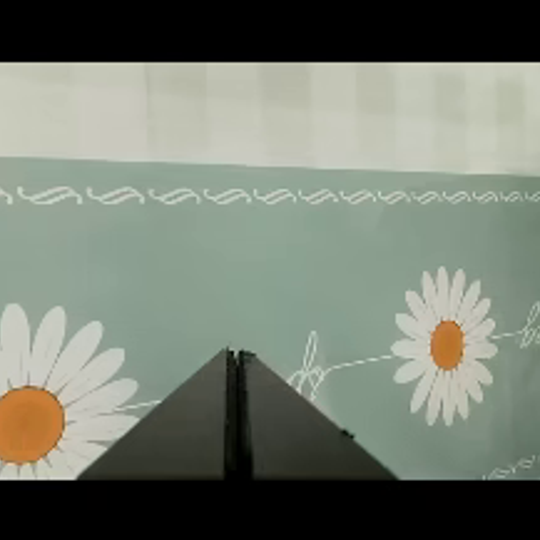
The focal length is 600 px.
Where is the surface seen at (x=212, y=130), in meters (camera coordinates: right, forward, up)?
(-0.033, 0.350, 0.081)

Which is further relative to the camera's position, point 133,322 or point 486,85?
point 486,85

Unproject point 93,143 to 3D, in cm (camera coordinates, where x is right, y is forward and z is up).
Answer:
(-9.2, 30.9, 6.6)

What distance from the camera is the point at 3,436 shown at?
283 millimetres

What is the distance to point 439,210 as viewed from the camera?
46.1 cm

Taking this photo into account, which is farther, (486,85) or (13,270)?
(486,85)

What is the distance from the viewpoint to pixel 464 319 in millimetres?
476

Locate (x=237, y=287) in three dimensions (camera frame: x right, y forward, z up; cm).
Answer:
(-1.9, 35.9, -1.0)

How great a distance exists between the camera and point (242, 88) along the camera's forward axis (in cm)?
36.1

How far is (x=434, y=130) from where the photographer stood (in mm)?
458

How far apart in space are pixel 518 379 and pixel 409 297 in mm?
152

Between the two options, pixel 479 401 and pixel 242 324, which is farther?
pixel 479 401

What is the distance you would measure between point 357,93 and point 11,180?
0.238 meters

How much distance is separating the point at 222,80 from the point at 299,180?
79 mm

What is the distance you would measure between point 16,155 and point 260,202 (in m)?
0.143

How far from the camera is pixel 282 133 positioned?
14.89 inches

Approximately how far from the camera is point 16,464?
28.6cm

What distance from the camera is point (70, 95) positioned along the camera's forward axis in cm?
30.3

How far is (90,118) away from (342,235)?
18.0cm

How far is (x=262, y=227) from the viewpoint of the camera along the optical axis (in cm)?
36.9

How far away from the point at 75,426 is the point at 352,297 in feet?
0.653
